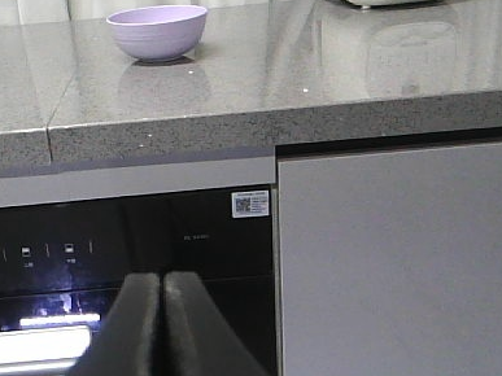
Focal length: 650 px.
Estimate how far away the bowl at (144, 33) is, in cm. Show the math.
Actual span ≈ 11.4 cm
Endpoints: (112, 33), (201, 33)
Span in pixels = 201 - 112 = 89 px
Depth = focal length × actual span / span in pixels = 650 × 11.4 / 89 = 83.3 cm
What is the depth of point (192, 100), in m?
0.676
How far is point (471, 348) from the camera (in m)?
0.751
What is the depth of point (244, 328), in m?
0.746
